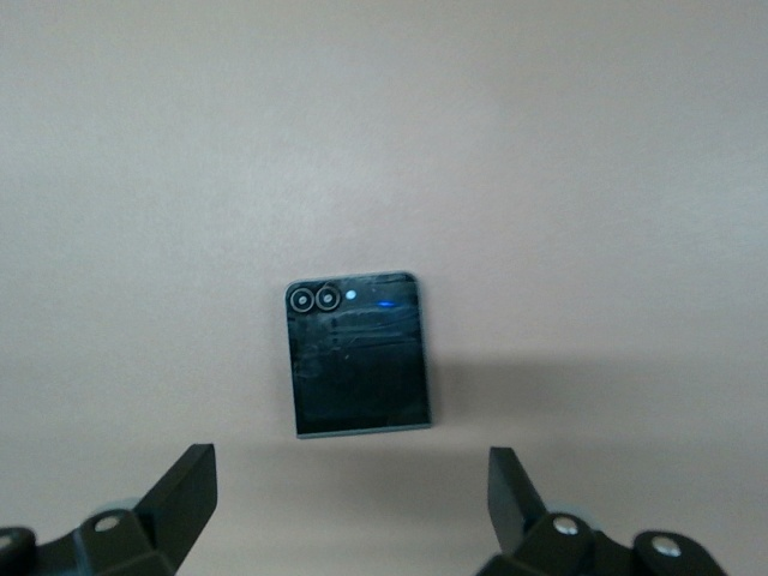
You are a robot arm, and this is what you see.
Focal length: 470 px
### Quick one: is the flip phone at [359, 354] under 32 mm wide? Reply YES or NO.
NO

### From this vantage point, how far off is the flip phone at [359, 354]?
9.5 in

